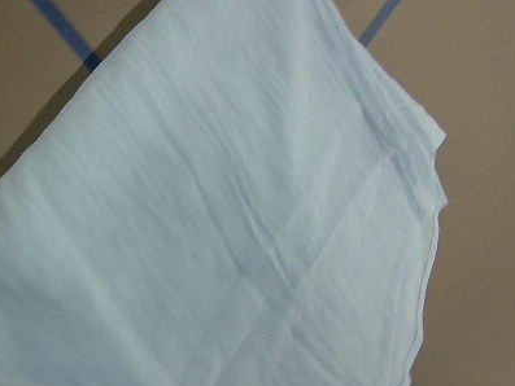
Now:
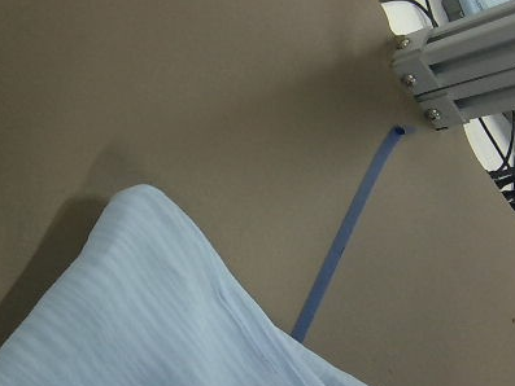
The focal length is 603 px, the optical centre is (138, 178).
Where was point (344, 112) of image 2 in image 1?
out of view
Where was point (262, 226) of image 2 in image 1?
out of view
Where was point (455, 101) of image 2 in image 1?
out of view
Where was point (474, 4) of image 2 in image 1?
out of view
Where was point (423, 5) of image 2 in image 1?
out of view
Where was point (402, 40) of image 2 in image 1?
out of view
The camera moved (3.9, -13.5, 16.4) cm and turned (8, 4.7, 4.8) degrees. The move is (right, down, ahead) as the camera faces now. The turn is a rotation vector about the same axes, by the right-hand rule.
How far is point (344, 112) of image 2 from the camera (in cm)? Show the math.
Match in image 1: out of view, so can't triangulate
Depth by eye: about 38.3 cm
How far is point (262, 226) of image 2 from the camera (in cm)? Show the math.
Match in image 1: out of view, so can't triangulate
Depth by eye: about 32.9 cm
